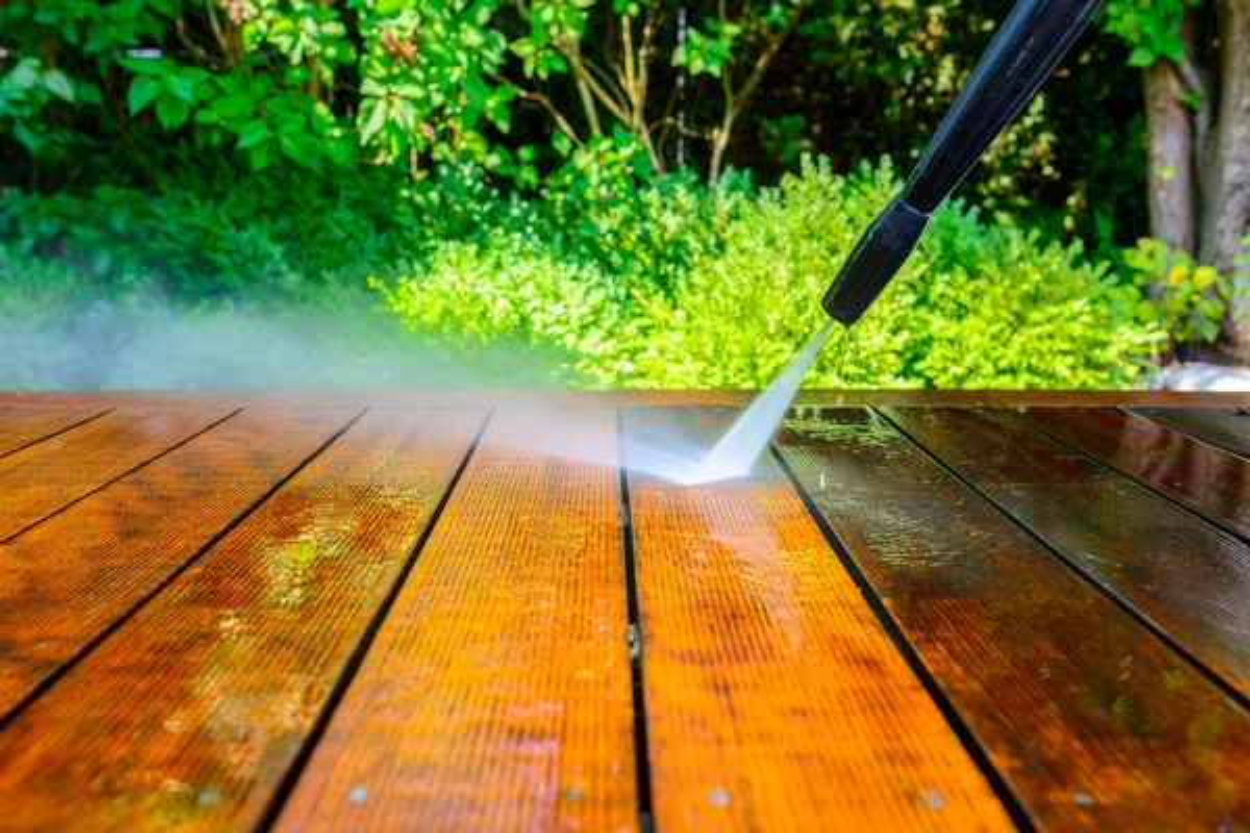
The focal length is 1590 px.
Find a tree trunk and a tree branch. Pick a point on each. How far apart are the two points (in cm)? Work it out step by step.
Tree trunk: pixel (1171, 159), depth ~ 339.3 cm
Tree branch: pixel (546, 107), depth ~ 389.4 cm
Offset across the image ~ 137.9 cm
Depth offset = 389.4 - 339.3 = 50.1 cm
Distance = sqrt(offset across the image**2 + depth offset**2) = sqrt(137.9**2 + 50.1**2) = 146.7 cm
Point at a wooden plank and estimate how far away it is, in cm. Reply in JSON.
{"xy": [1159, 459], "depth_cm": 169.2}
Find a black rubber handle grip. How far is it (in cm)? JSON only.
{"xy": [873, 261], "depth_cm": 149.6}
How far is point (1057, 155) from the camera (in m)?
4.14
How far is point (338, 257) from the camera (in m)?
3.32
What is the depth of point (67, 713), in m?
1.23
